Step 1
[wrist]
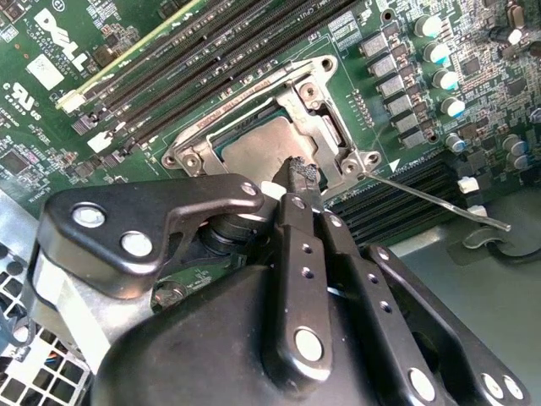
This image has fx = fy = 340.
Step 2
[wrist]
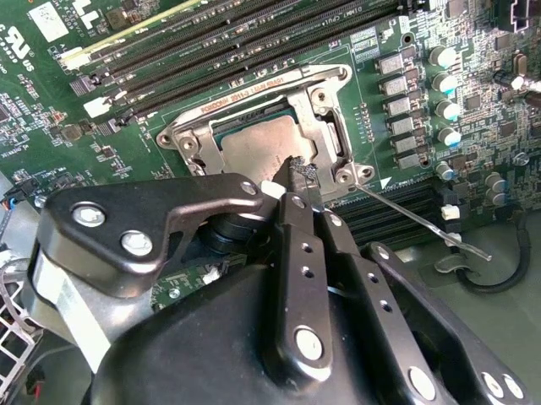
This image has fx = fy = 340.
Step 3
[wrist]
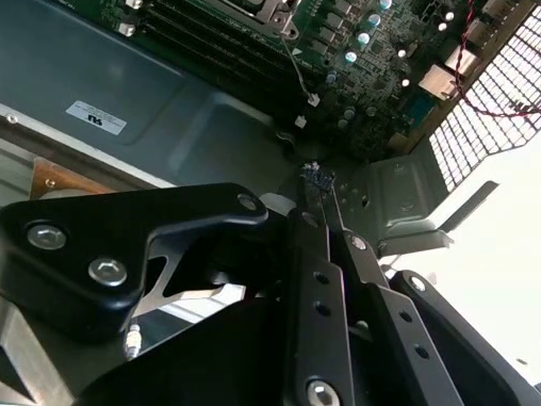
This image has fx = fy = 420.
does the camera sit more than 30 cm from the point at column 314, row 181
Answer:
No
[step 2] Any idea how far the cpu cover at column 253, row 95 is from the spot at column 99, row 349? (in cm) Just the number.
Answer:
12.8
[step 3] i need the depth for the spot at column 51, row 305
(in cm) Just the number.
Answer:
7.0
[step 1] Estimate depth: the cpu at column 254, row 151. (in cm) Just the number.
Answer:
16.9
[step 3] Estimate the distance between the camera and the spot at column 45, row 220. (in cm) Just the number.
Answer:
8.0
